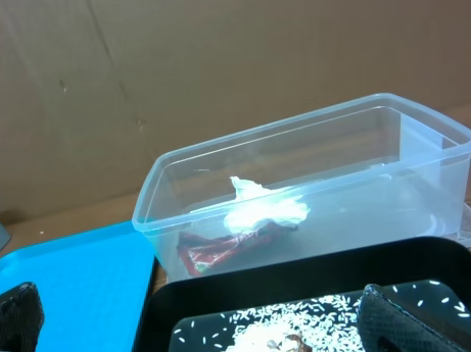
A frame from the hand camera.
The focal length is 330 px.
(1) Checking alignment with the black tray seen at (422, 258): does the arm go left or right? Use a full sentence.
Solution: Relative to the gripper, the black tray is on the right.
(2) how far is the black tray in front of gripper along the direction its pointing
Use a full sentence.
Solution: The approach-axis offset between the TCP and the black tray is 15.3 centimetres.
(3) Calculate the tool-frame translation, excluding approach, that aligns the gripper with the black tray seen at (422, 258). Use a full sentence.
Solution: To line the gripper up with the black tray seen at (422, 258) in its own frame, it should move 18.7 centimetres to the right and 10.3 centimetres down.
